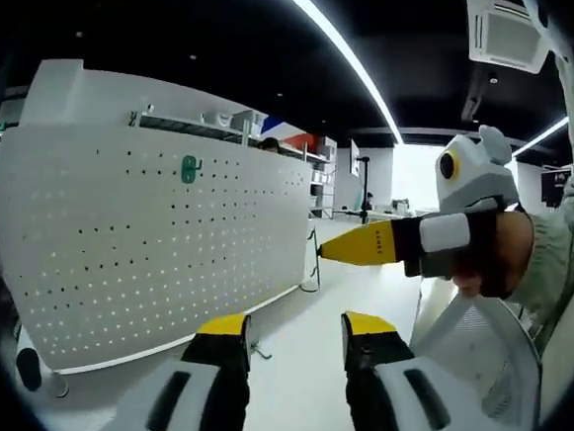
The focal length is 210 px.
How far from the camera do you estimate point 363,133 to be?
5067 mm

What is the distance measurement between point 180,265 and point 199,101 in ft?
10.316

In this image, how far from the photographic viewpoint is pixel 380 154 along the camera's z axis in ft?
17.149

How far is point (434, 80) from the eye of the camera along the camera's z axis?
2095mm

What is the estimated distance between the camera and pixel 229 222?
0.387 meters

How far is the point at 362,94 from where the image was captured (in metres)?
3.126

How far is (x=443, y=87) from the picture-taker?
217.3 cm

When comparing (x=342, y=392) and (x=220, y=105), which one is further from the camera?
(x=220, y=105)

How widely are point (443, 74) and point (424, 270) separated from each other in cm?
348.4

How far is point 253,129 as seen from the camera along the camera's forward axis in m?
3.005

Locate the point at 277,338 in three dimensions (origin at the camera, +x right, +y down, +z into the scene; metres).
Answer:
(-0.021, 0.244, 0.365)

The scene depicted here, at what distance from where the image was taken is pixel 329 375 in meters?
0.265

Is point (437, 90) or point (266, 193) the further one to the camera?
point (437, 90)

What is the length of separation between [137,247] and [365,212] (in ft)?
7.619

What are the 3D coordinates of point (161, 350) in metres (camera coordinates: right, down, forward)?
(-0.228, 0.240, 0.267)

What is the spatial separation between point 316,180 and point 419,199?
2.772 metres

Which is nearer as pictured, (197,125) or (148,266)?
(148,266)
